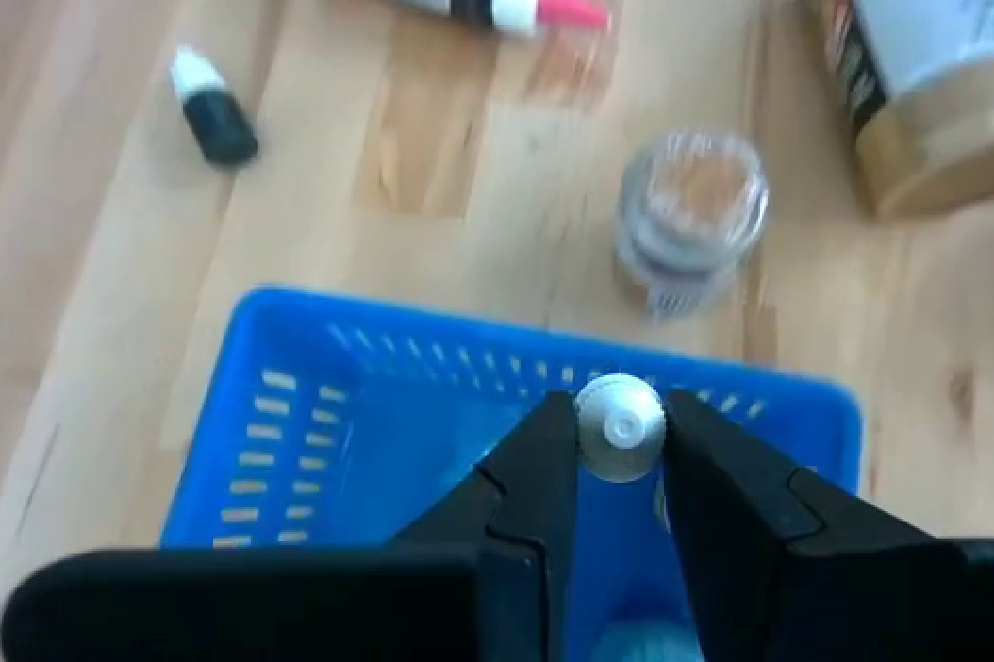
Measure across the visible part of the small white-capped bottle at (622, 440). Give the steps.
Actual span: about 1.7 cm
Endpoints: (616, 374), (626, 481)
Span in pixels = sqrt((626 - 616)^2 + (481 - 374)^2) = 107 px
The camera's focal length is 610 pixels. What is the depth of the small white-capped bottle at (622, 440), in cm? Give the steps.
Depth = focal length * actual span / span in pixels = 610 * 1.7 / 107 = 9.7 cm
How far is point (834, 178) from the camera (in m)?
0.22
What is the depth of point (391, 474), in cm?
19.4
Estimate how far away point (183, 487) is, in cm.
14.0
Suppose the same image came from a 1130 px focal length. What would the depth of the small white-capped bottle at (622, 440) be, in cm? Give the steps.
Depth = focal length * actual span / span in pixels = 1130 * 1.7 / 107 = 18.0 cm
